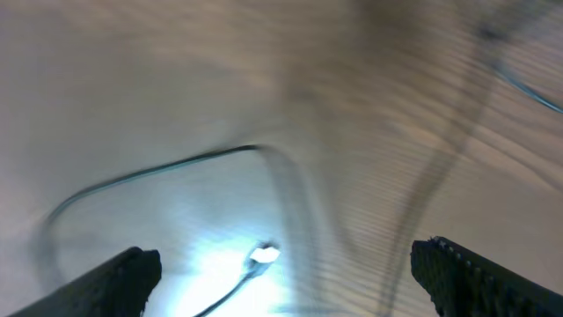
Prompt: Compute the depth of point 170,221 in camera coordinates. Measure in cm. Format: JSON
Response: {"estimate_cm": 26.9}

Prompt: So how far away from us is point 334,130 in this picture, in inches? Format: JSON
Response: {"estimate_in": 10.5}

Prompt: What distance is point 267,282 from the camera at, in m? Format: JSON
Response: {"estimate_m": 0.277}

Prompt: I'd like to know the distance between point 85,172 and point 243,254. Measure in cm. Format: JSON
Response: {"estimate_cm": 16.6}

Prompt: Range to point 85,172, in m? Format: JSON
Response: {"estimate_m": 0.262}

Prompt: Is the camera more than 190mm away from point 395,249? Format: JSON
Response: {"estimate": true}

